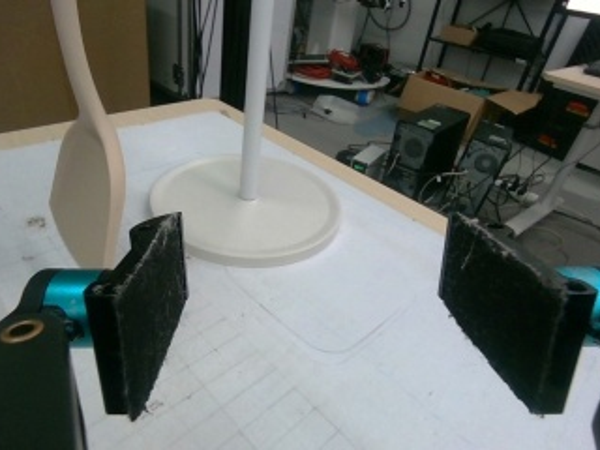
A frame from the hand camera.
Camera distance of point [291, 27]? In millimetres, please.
Roughly 2465 millimetres.
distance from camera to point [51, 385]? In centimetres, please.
Roughly 5.1 centimetres.
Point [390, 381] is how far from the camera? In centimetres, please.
Roughly 29.5 centimetres.
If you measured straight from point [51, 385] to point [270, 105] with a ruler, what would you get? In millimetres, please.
Roughly 2699 millimetres.
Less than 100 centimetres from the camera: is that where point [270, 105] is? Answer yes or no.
No.
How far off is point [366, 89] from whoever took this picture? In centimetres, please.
Roughly 283.8 centimetres.
